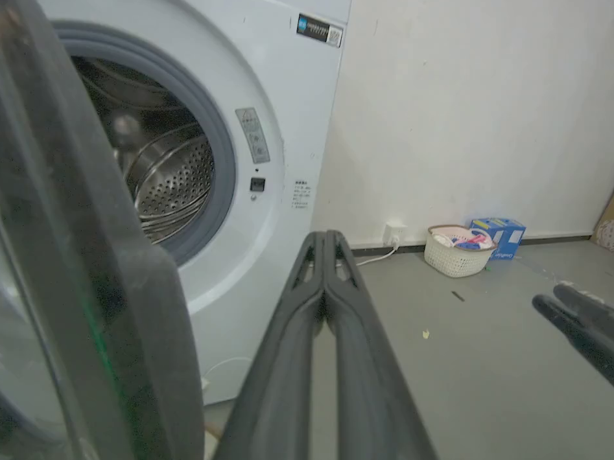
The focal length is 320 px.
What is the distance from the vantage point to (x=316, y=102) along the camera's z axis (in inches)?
17.63

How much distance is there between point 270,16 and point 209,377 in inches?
23.29

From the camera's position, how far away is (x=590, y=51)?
127.7 centimetres

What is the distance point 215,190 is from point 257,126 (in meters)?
0.11

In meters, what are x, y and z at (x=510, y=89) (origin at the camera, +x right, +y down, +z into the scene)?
(0.839, -0.585, 1.220)

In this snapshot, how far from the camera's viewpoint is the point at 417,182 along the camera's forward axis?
1288 mm

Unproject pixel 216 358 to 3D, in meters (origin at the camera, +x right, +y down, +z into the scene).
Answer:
(-0.162, 0.232, 0.589)

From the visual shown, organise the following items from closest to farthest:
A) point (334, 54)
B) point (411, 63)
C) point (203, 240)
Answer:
1. point (334, 54)
2. point (203, 240)
3. point (411, 63)

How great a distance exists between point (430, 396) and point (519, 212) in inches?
52.59

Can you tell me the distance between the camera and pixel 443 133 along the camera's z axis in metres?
1.22

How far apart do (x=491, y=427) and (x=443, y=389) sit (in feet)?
0.42

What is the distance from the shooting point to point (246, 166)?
1.551 feet

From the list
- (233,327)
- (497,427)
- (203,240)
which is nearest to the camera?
(203,240)

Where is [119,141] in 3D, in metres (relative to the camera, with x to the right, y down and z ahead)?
(-0.409, -0.194, 0.713)

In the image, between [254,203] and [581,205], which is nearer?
[254,203]

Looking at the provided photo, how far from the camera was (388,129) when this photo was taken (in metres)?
1.12

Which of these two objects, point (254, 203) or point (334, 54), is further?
point (254, 203)

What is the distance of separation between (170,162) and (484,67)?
115.7cm

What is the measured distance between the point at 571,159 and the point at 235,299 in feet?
6.42

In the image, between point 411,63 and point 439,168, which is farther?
point 439,168

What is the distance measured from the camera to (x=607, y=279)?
5.101 ft

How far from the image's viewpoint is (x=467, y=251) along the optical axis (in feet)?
4.21

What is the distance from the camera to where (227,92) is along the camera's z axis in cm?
41.8
